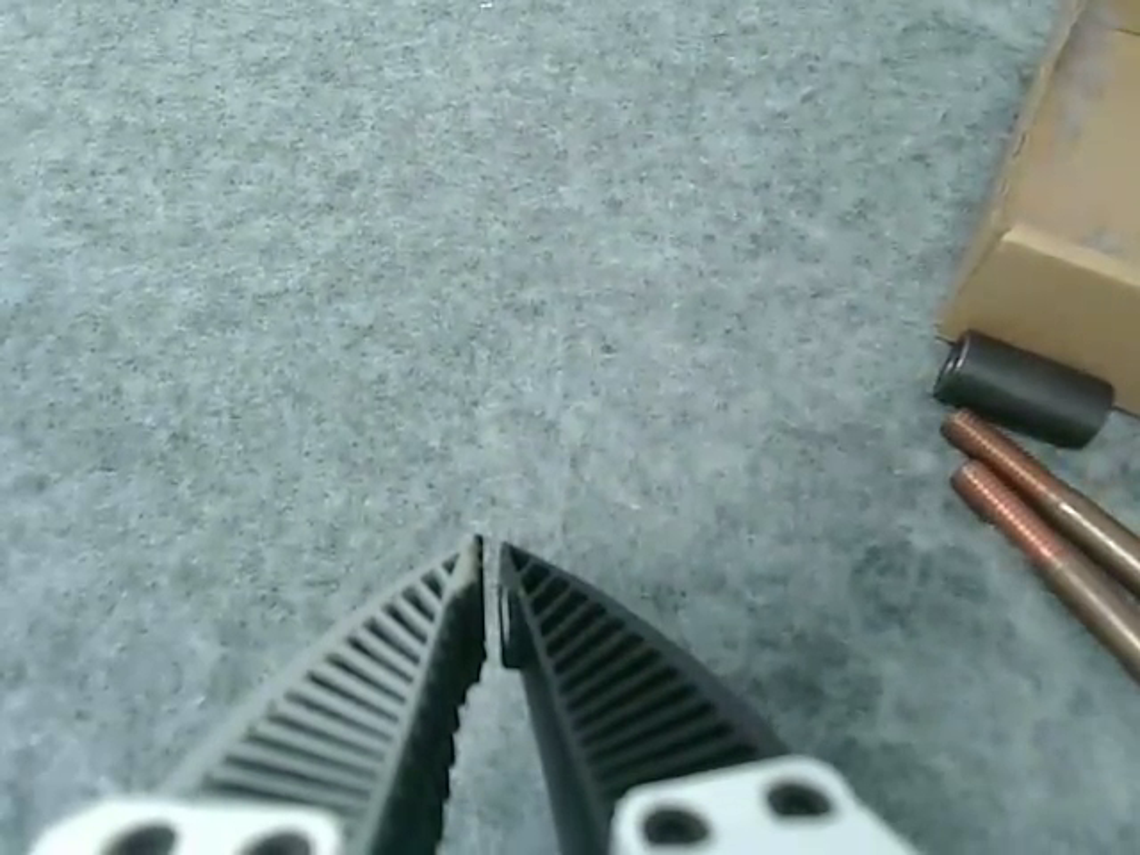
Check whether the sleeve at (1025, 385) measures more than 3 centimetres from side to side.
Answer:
nope
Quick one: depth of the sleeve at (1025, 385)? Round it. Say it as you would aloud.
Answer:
eighteen centimetres
